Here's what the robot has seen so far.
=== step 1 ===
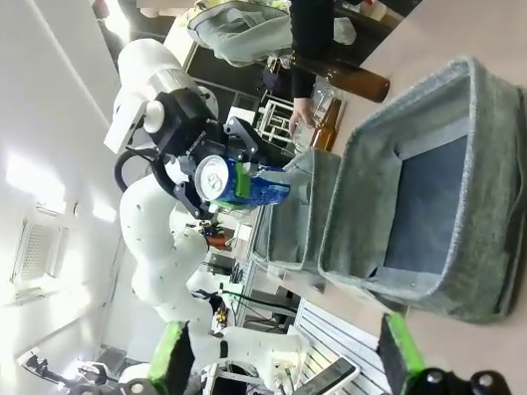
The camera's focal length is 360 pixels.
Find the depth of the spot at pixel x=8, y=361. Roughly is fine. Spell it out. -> two hundred forty-two centimetres
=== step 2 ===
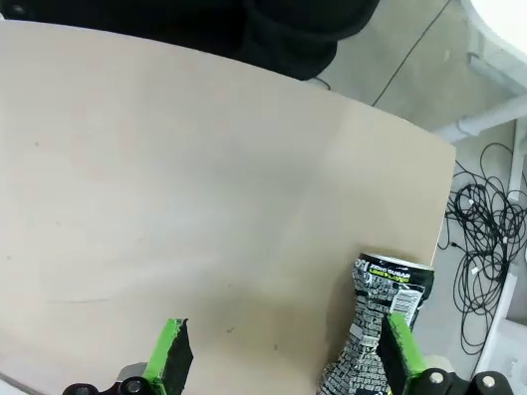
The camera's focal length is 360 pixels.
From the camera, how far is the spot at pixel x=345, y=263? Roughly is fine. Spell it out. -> twenty-four centimetres
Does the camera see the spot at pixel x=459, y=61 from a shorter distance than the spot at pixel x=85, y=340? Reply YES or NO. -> NO
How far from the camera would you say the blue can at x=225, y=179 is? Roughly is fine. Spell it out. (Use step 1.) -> forty centimetres
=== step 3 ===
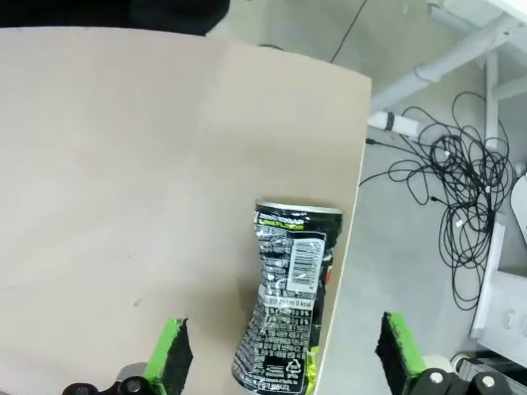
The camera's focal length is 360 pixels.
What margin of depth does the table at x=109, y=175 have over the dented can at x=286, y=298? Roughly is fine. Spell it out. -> three centimetres
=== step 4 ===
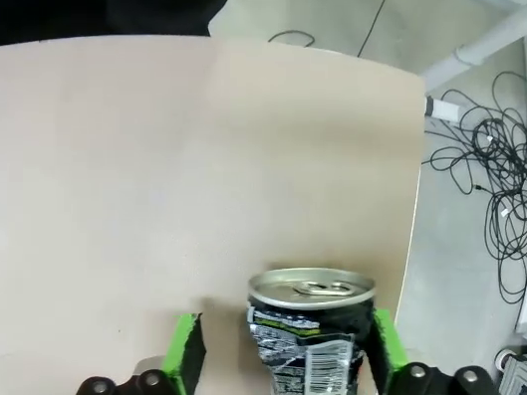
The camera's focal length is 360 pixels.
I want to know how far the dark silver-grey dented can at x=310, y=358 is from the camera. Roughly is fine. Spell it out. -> twelve centimetres
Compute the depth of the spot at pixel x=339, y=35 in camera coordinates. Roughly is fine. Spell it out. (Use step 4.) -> one hundred three centimetres
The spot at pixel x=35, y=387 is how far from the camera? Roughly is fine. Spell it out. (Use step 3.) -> twenty centimetres
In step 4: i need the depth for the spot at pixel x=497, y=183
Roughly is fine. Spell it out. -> one hundred centimetres
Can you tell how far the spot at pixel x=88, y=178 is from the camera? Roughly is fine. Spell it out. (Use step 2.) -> twenty-three centimetres
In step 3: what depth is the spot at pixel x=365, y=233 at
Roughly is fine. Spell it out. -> one hundred eleven centimetres
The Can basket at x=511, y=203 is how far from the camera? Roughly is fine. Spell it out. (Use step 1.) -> twenty-four centimetres
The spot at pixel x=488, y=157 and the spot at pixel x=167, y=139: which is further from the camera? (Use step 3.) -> the spot at pixel x=488, y=157
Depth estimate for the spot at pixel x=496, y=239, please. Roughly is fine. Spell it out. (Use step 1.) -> twenty-three centimetres
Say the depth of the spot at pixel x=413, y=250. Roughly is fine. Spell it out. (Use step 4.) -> one hundred one centimetres
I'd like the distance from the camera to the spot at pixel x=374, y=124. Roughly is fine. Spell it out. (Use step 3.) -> one hundred eleven centimetres
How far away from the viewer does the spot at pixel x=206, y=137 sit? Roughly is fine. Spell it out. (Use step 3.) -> twenty-two centimetres
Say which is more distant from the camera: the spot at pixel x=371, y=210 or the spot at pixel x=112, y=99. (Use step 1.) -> the spot at pixel x=112, y=99
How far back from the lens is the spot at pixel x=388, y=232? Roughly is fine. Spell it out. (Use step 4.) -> seventeen centimetres
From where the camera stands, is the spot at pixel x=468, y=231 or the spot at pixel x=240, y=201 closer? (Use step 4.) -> the spot at pixel x=240, y=201
